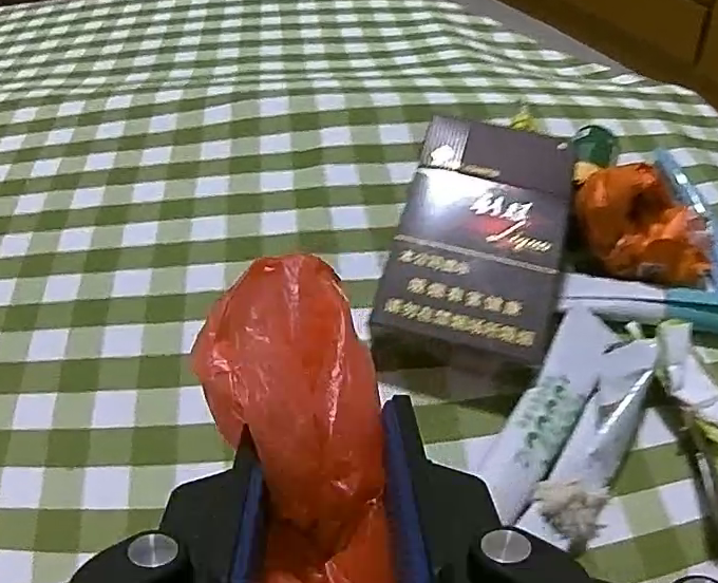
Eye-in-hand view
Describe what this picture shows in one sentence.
A gripper is around a crumpled red bag above a green and white checked cloth, with a dark cigarette box, an orange crumpled item and some torn white packets to the right.
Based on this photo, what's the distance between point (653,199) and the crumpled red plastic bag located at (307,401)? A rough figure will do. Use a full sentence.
A string stretched from point (653,199) to the crumpled red plastic bag located at (307,401) would measure 17 cm.
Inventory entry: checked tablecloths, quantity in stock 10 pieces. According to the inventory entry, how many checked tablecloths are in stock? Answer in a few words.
10 pieces
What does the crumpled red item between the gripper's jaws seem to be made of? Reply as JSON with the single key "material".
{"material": "plastic"}
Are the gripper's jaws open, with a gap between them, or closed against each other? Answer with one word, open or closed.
Open
